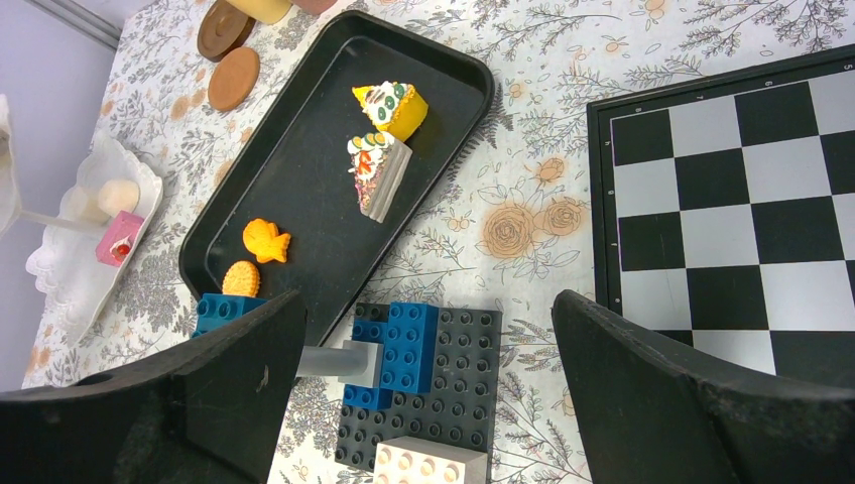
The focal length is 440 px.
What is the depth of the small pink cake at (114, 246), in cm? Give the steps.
Physical size ≈ 7.1 cm
Opposite edges: (104, 263), (133, 215)
Size in pixels = √((133 − 104)² + (263 − 215)²) = 56 px
Distance from the camera = focal length × physical size / size in pixels = 440 × 7.1 / 56 = 55.8 cm
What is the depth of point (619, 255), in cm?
27.2
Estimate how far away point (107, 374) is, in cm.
7.8
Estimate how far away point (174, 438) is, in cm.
7.4
